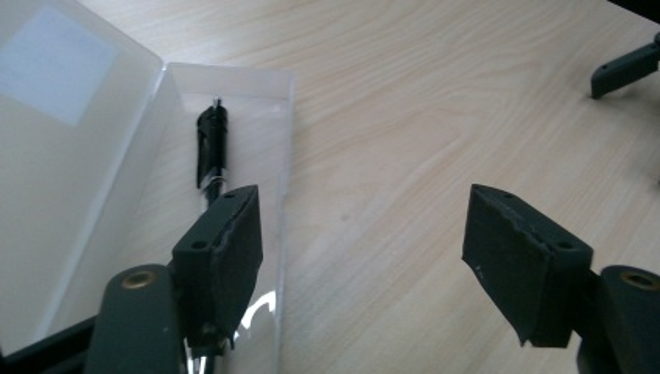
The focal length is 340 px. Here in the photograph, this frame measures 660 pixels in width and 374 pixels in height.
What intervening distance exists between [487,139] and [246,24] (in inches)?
7.58

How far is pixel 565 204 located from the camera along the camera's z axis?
0.188 meters

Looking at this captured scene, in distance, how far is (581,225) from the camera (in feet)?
0.593

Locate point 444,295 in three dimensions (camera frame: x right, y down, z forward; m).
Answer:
(0.050, 0.048, 0.149)

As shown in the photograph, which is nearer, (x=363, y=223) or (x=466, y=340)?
(x=466, y=340)

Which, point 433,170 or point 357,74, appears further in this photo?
point 357,74

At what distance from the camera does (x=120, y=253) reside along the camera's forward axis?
0.142 m

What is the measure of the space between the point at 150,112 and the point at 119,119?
1.8 cm

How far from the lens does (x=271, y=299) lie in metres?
0.139

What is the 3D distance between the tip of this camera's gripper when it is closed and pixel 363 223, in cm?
5.3

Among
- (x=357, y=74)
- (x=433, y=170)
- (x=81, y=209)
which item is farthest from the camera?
(x=357, y=74)

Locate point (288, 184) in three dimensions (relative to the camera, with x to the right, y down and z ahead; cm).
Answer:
(-2.1, -0.1, 17.4)

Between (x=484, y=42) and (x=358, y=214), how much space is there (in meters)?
0.210

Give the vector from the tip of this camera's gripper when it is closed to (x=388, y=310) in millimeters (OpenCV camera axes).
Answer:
(15, 45, 29)

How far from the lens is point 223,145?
0.169 metres

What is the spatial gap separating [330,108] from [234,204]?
5.45 inches

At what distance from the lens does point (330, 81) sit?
0.227m

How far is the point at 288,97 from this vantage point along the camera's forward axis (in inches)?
8.20

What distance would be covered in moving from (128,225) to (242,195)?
3.53 inches

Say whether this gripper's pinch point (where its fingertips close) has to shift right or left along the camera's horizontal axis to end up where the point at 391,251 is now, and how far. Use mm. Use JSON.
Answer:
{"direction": "right", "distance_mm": 19}

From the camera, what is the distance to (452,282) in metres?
0.153

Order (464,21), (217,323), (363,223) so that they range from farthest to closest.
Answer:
(464,21) > (363,223) > (217,323)

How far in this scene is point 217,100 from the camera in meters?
0.187

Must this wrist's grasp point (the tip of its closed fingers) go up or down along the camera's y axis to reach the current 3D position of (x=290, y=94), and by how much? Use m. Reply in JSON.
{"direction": "up", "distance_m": 0.061}

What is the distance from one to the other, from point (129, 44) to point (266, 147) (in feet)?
0.285

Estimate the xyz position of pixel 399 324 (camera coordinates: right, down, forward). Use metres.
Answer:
(0.028, 0.057, 0.139)
